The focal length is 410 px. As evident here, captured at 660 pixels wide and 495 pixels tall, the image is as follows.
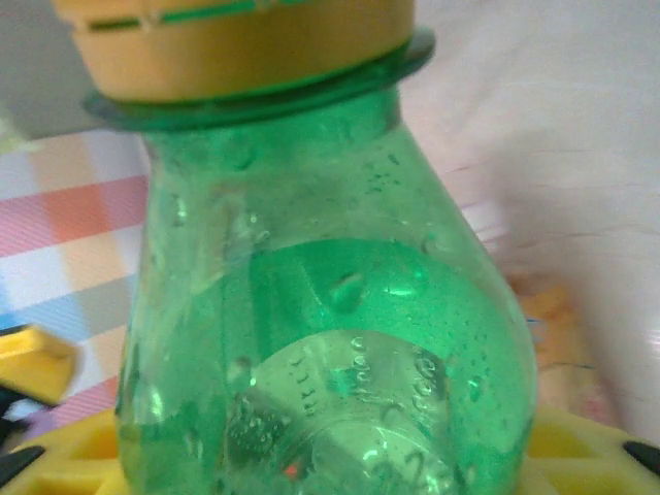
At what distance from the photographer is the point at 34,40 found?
338 millimetres

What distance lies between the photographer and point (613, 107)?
167mm

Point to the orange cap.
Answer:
(238,42)

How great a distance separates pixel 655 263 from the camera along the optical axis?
17.2cm

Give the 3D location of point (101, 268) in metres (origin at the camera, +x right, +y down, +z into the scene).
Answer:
(-0.401, 0.036, 0.723)

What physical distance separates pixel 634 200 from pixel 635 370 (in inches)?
3.22

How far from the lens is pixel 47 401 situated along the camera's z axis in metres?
0.260

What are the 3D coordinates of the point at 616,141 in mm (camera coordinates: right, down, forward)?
(123, -45, 170)

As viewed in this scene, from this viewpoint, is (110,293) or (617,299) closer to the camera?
(617,299)

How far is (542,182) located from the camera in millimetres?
198

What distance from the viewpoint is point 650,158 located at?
16.3 cm

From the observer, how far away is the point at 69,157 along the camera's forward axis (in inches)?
27.01

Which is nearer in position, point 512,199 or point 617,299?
point 617,299

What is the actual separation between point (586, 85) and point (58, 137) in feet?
2.498

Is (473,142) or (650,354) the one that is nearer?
(650,354)

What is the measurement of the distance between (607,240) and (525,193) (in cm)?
4.3

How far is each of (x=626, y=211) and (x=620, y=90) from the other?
0.051 m

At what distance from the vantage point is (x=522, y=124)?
0.198 meters
